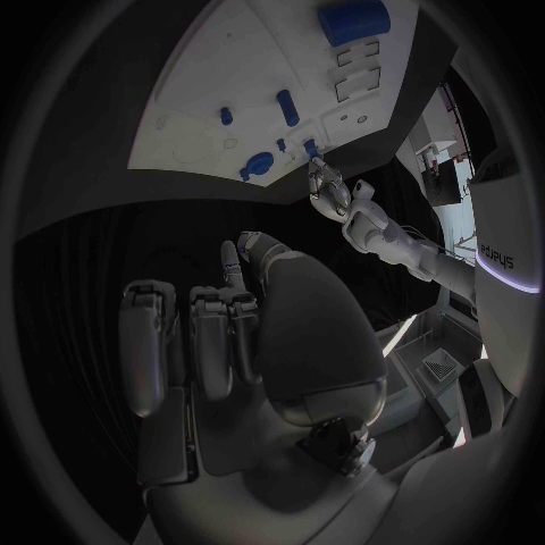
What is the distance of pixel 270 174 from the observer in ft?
1.27

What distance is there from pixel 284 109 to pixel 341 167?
475 millimetres

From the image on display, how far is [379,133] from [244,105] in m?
0.38

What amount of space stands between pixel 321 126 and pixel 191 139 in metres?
0.23

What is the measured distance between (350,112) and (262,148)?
17.3 centimetres

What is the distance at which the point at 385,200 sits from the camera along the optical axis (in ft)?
3.15

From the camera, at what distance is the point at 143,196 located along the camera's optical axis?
223mm

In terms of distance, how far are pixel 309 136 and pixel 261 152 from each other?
0.10 m

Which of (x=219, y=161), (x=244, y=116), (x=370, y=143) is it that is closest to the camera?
(x=244, y=116)

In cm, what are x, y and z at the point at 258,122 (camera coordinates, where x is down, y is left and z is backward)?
(-17.2, 1.5, -17.9)

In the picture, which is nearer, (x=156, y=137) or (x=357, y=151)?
(x=156, y=137)

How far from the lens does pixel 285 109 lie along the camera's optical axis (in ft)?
0.45

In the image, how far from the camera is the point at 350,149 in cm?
35.8

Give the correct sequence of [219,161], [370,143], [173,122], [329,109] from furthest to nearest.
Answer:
[370,143] > [219,161] > [329,109] > [173,122]

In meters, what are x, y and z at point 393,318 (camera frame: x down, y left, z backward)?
(0.324, -1.082, -1.042)

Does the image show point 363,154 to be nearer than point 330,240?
Yes

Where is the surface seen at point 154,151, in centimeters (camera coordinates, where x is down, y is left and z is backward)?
(-13.0, 15.3, -14.7)

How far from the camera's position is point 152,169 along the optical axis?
17.6 centimetres

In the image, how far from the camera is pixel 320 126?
0.23 metres

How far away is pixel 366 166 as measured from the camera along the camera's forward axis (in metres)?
0.55

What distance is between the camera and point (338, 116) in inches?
7.97

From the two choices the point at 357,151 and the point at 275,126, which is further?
the point at 357,151

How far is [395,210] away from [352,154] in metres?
0.97
